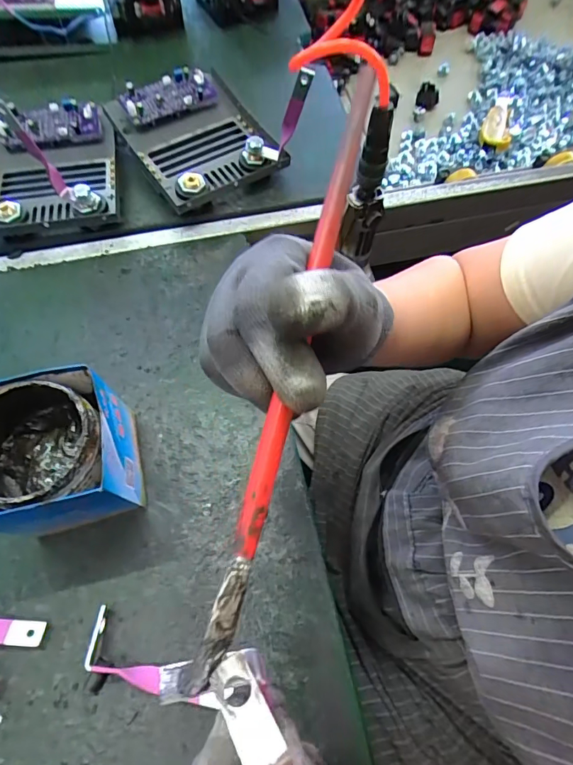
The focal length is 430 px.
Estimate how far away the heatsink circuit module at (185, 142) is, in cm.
51.6
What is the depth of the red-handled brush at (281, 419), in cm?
18.4
